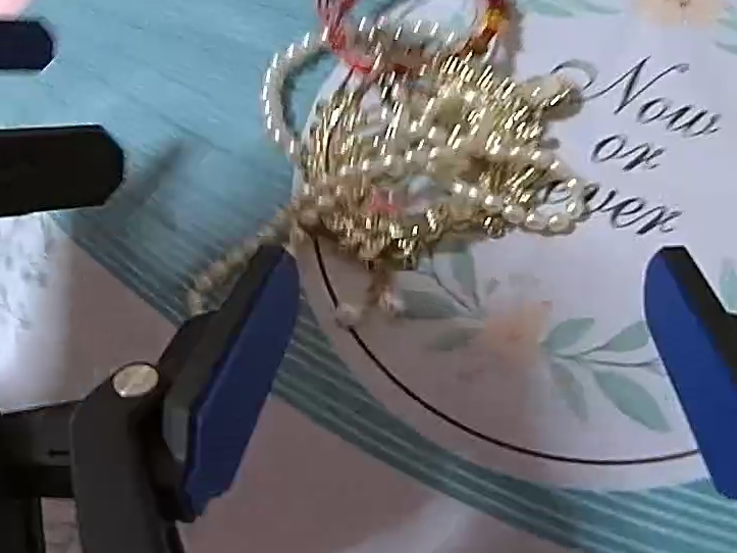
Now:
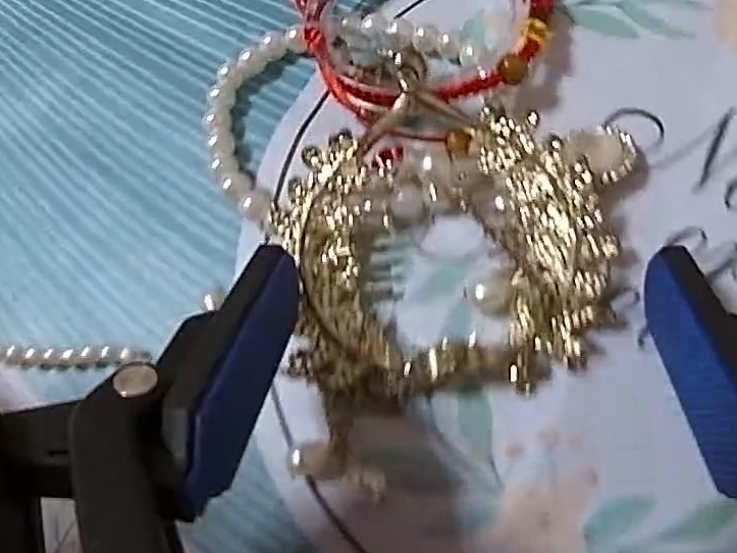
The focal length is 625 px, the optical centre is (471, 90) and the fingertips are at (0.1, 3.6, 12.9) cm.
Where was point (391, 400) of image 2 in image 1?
[404, 259]
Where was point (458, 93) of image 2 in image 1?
[441, 64]
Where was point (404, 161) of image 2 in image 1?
[402, 108]
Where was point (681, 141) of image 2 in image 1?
[607, 81]
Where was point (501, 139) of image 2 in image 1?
[470, 86]
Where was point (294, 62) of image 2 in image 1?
[327, 54]
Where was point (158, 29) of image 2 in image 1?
[221, 35]
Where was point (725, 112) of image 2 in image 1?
[641, 60]
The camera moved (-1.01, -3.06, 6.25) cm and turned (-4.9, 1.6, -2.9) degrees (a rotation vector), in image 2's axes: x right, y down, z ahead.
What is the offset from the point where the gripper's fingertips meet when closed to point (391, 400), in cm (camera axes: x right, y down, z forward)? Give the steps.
Same point in image 1: (404, 259)
Lens distortion: too large to triangulate
Depth ≈ 11.5 cm
Right of the camera ≈ -1.6 cm
Down from the camera ≈ 6.3 cm
From the fingertips = (right, down, depth) − fingertips = (-1.6, 6.3, 11.5) − (0.1, 3.6, 12.9) = (-1.7, 2.7, -1.4) cm
If I closed now, would that point be between the fingertips? no
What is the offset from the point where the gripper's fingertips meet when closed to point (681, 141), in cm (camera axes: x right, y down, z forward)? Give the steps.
Same point in image 1: (607, 81)
Lens distortion: small
Corrected for the turn = (607, 81) rotated by (4.9, -1.6, 2.9) degrees = (591, 34)
Shift in y = 34 − 141 = -107 px
Pixels from centre = 34 − 90 = -56 px
Depth = (focal length × move down − pixels from centre × move ahead) ÷ shift = (625 × (-3.06) − (-56) × 6.25) ÷ (-107) = (-1912.5 − (-350)) ÷ (-107) = -1562.5 ÷ (-107) = 14.6 cm
Right of the camera ≈ 5.1 cm
Down from the camera ≈ 1.2 cm
From the fingertips = (right, down, depth) − fingertips = (5.1, 1.2, 14.6) − (0.1, 3.6, 12.9) = (5.0, -2.4, 1.7) cm
If I closed now, would that point be between the fingertips? no
